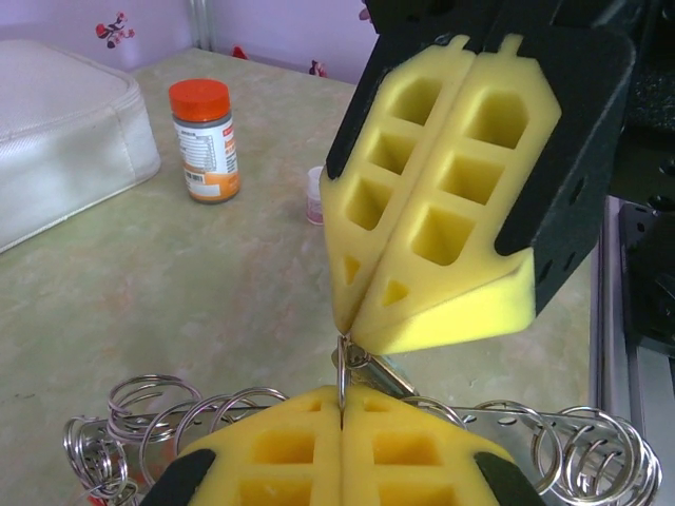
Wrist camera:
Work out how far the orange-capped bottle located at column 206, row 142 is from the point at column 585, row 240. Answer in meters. 0.343 m.
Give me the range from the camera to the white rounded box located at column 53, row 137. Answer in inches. 13.7 in.
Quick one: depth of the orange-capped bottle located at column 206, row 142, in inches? 14.7 in.
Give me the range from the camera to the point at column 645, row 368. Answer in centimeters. 30.5 cm.
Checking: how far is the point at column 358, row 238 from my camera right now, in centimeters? 9.0 cm.
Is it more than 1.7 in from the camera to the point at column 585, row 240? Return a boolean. True
